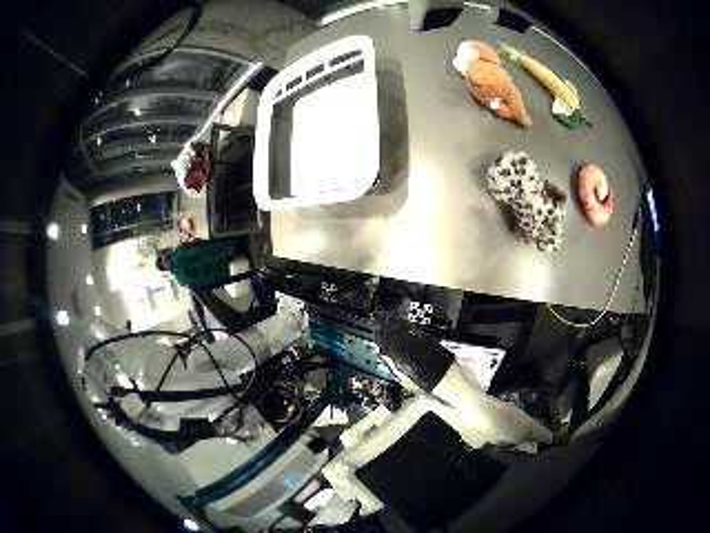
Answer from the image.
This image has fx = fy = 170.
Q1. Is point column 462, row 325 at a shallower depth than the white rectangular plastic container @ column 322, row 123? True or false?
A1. false

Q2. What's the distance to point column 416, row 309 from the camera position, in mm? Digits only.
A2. 353

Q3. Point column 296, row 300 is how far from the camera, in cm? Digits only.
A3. 47.1

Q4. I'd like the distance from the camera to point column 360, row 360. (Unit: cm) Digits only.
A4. 39.2

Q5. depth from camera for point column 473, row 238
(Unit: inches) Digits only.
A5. 10.7

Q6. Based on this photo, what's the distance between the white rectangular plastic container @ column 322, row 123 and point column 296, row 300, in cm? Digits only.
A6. 49.3

